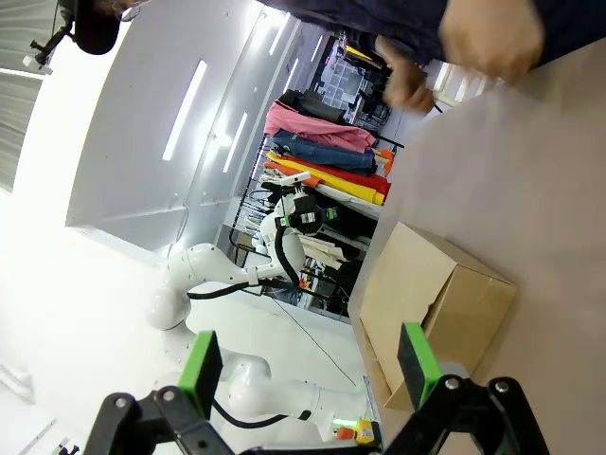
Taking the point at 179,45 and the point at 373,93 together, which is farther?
the point at 373,93

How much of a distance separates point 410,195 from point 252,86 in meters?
4.725

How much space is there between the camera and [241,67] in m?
4.125

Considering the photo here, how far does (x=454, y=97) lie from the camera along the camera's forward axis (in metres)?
2.296

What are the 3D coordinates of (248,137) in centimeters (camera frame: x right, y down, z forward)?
(-95.6, -162.6, 573.3)

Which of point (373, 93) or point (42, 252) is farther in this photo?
point (373, 93)

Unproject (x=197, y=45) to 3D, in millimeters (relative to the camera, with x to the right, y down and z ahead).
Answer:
(-999, -1754, 2792)

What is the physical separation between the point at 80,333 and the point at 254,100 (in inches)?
176.01

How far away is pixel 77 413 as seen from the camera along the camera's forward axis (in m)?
2.001

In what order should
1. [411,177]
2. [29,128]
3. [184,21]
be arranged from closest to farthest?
[411,177] → [29,128] → [184,21]

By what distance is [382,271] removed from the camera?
0.543 m

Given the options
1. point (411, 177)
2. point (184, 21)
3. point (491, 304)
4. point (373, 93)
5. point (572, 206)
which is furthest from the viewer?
point (373, 93)

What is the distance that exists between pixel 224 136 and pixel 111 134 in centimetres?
261.8

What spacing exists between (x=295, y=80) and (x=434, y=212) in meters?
5.982

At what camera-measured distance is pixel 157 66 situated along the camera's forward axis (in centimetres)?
234.5

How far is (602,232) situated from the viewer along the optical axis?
209 mm

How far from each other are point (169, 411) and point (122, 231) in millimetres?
3128

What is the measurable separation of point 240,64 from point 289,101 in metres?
2.491

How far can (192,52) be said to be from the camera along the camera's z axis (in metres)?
2.784

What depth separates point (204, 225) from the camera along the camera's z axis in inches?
208.34

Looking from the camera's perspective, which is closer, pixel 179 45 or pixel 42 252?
pixel 42 252

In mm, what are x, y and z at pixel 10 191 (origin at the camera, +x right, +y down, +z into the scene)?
(-2297, -316, 1979)

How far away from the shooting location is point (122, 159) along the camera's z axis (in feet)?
7.894
